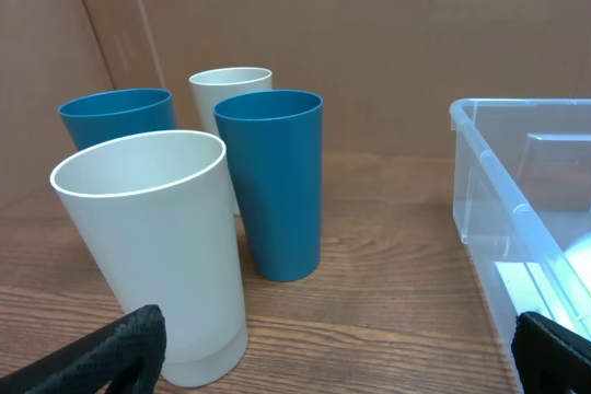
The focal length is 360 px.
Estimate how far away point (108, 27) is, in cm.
58.3
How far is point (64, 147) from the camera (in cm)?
56.6
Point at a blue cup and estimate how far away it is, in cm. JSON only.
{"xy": [269, 119], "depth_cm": 25.5}
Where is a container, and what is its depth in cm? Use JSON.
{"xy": [574, 184], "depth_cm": 41.6}
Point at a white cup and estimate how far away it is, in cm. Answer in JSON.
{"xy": [174, 219], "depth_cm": 18.2}
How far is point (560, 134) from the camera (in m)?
0.392
